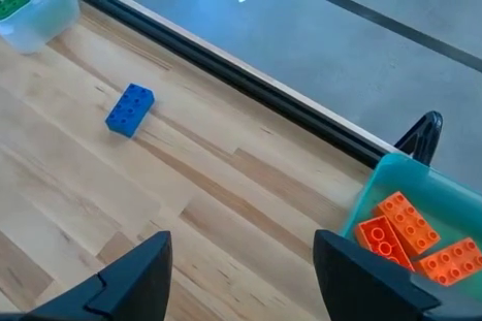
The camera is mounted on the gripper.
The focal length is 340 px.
Input: Scanning upward from the bottom edge of the image, which of the blue block near (136, 101) or the orange-red block near (459, 261) do you hit last?
Output: the blue block
Input: If the image were flipped top to bottom before planning, on which side, left or right, would the teal tray near (461, 213) appear?
Output: right
Input: Someone faces the lens and wants the blue block near (136, 101). Starting from the orange-red block near (459, 261), which way should they reach, their left or right?
Output: right
Input: Suppose a bug flipped the camera feed horizontally. Would the orange-red block near (459, 261) then show up to the left or right of the blue block near (136, 101)?
Output: left
Input: To drag a selection box from the center of the blue block near (136, 101) to the center of the orange-red block near (459, 261) in top-origin pixel coordinates, would the y displacement be positive or negative?
Output: positive
